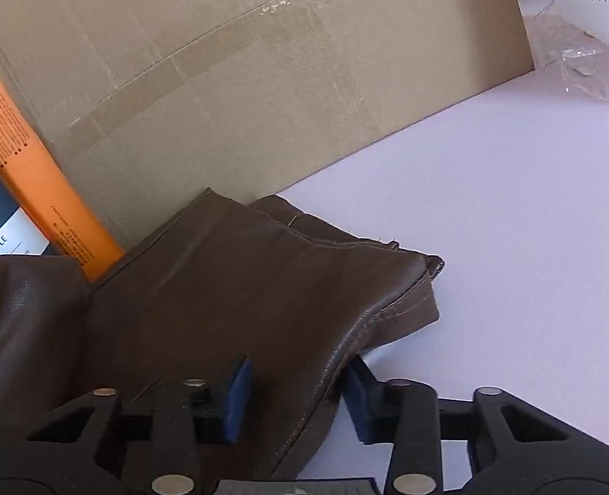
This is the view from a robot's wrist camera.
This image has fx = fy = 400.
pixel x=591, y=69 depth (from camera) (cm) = 26
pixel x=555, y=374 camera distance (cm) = 12
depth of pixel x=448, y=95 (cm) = 33
